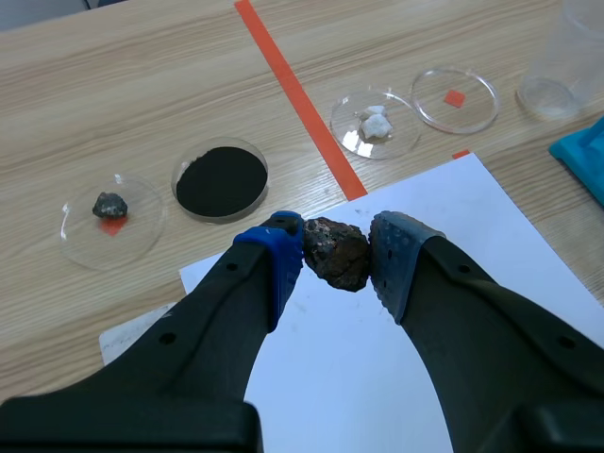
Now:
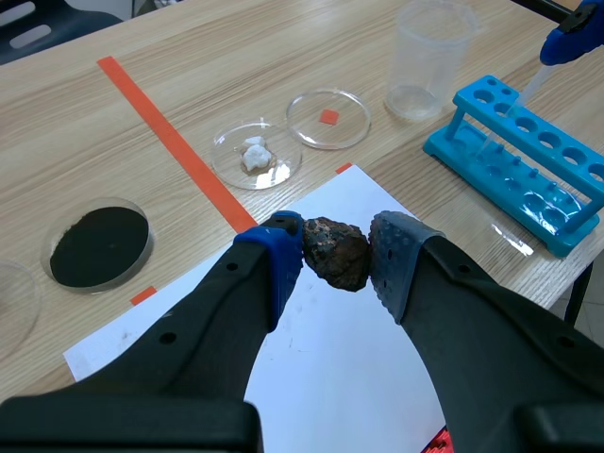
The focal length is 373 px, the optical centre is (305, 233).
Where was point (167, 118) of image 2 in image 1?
[293, 71]
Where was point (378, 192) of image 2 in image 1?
[492, 187]
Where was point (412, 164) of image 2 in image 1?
[535, 164]
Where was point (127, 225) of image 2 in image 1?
[247, 167]
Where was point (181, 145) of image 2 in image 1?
[304, 100]
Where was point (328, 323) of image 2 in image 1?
hidden
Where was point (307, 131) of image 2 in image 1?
[429, 109]
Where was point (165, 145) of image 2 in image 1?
[289, 98]
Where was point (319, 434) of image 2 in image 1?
[394, 400]
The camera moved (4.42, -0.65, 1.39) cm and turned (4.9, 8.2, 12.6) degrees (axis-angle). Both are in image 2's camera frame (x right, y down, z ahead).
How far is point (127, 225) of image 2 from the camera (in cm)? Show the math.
Match in image 1: (247, 167)
Lens distortion: small
Without the rotation = (247, 167) rotated by (-4.9, -8.2, -12.6) degrees = (182, 218)
Parallax in x = 182 - 127 = 55 px
Pixels from centre = 182 - 305 = -123 px
Depth = (focal length * move right - pixels from centre * move ahead) / parallax = (373 * 4.42 - (-123) * 1.39) / 55 = (1648.66 - (-170.97)) / 55 = 1819.63 / 55 = 33.1 cm
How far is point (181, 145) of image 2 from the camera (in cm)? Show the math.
Match in image 1: (304, 100)
Lens distortion: small
Without the rotation = (304, 100) rotated by (-4.9, -8.2, -12.6) degrees = (226, 142)
Parallax in x = 226 - 181 = 45 px
Pixels from centre = 226 - 305 = -79 px
Depth = (focal length * move right - pixels from centre * move ahead) / parallax = (373 * 4.42 - (-79) * 1.39) / 45 = (1648.66 - (-109.81)) / 45 = 1758.47 / 45 = 39.1 cm
